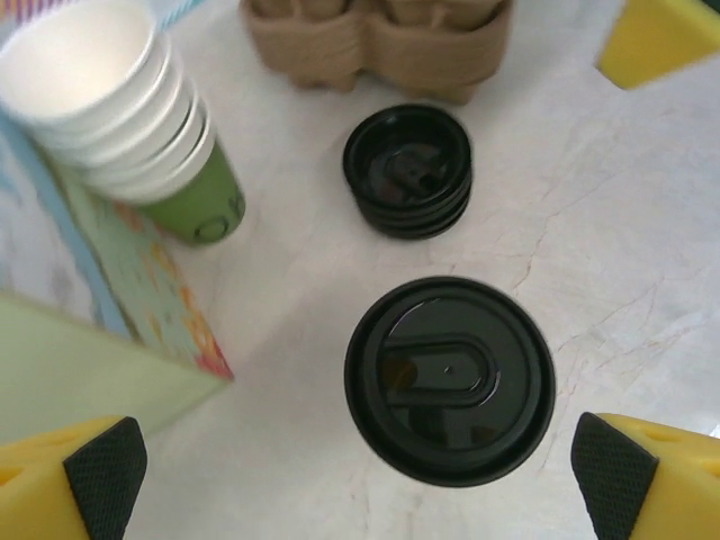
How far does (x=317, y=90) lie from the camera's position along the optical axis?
1.390 ft

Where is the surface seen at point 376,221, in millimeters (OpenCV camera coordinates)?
(16, -36, 318)

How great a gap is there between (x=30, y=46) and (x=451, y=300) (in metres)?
0.26

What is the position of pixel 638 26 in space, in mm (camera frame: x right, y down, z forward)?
(86, -74, 132)

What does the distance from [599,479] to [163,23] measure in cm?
60.4

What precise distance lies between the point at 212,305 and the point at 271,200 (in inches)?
4.00

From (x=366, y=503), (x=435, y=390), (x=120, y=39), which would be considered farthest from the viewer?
(x=366, y=503)

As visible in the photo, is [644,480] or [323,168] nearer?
[644,480]

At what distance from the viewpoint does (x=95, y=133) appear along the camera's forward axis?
0.22 meters

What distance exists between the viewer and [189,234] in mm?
330

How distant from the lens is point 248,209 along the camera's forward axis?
0.38 m

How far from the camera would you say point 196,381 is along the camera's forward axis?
0.935 feet

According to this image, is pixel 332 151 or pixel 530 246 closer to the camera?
pixel 530 246

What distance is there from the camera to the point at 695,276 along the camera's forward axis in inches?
11.85

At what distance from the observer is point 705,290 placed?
11.66 inches

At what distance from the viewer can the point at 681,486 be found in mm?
64

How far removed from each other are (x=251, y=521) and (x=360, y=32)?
35.7cm

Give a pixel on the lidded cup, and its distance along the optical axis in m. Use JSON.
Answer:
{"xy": [450, 379], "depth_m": 0.179}
